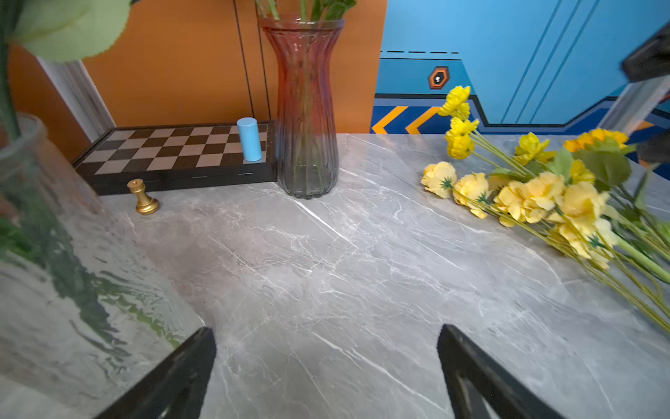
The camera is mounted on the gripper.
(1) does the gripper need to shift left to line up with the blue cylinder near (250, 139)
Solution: yes
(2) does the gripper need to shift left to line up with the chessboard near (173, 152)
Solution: yes
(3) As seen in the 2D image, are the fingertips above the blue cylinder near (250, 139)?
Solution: no
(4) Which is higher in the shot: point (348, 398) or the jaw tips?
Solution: the jaw tips
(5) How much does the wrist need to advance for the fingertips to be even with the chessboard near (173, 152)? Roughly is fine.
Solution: roughly 33cm
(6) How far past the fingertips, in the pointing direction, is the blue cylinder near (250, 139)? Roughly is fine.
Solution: roughly 30cm
